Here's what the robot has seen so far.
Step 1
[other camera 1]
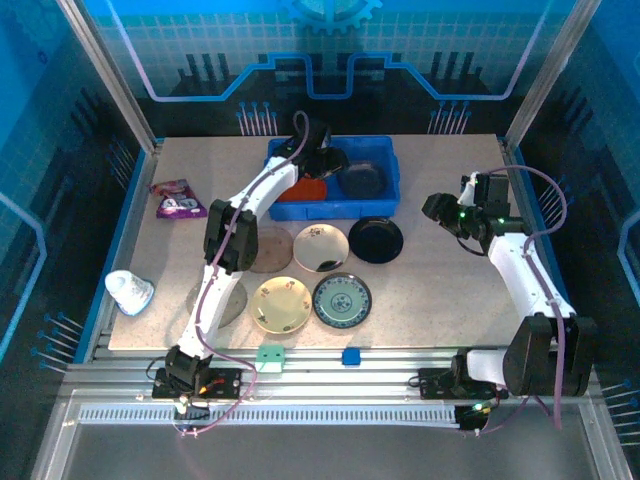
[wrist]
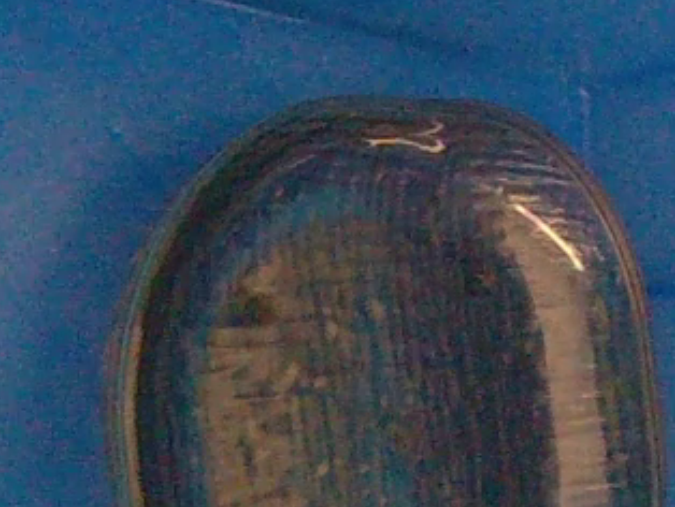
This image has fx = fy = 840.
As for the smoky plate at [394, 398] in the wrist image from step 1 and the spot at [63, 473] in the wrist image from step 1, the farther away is the smoky plate at [394, 398] in the wrist image from step 1.
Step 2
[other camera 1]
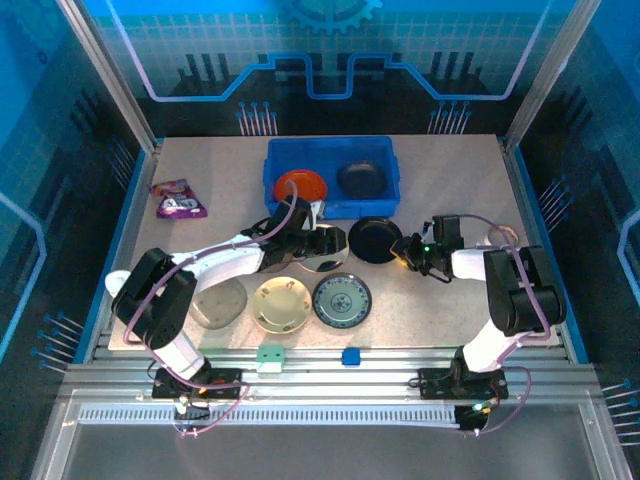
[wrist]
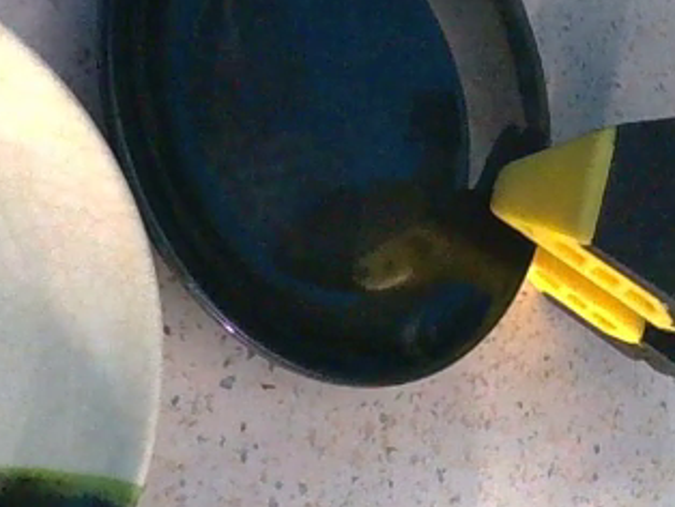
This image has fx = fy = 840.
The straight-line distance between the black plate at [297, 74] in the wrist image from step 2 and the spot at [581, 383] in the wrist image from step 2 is 6 inches.
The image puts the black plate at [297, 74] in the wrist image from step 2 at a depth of 9 inches.
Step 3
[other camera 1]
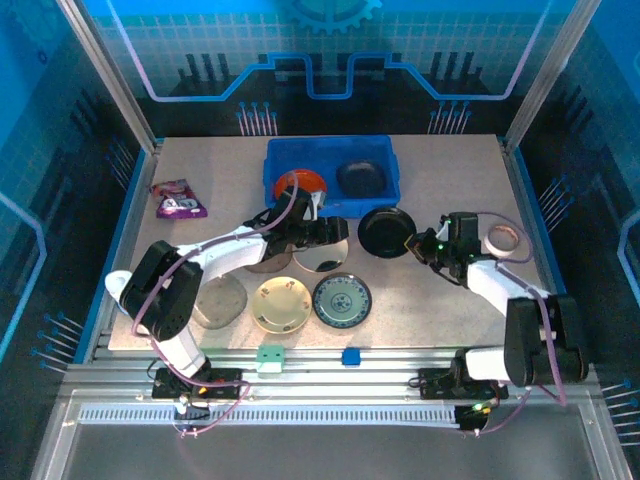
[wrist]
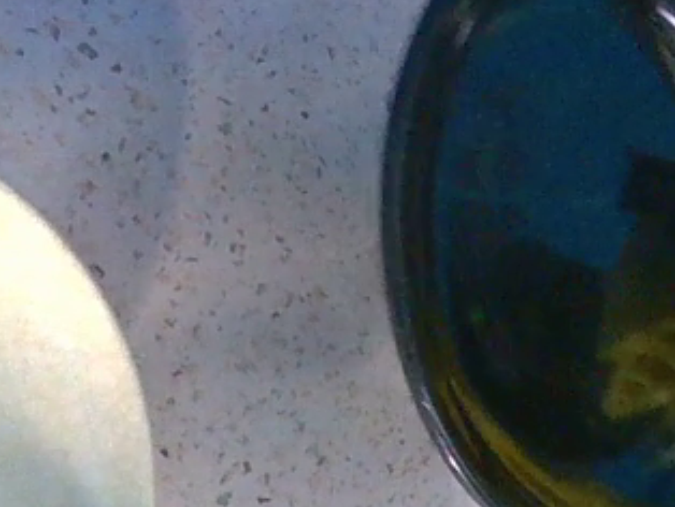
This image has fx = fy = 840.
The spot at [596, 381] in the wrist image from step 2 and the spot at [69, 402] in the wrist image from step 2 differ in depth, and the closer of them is the spot at [69, 402] in the wrist image from step 2.
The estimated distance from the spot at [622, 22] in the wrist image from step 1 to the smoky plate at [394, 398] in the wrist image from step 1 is 4 inches.
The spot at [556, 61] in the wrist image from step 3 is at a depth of 8 inches.
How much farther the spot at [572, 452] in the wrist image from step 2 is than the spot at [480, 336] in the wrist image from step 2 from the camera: 2 inches.
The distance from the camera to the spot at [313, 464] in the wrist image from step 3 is 9 inches.
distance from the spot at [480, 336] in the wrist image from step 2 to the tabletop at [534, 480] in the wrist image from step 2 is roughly 3 inches
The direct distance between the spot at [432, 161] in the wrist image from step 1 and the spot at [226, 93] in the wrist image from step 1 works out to 2 inches.
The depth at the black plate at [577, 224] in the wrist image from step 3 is 8 inches.
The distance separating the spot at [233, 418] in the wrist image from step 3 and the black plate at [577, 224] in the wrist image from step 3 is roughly 4 inches.
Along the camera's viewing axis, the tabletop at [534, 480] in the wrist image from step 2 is 11 inches out.
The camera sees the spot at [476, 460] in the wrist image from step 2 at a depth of 10 inches.
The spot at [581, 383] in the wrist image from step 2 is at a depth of 12 inches.
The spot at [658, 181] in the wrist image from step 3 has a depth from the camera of 9 inches.
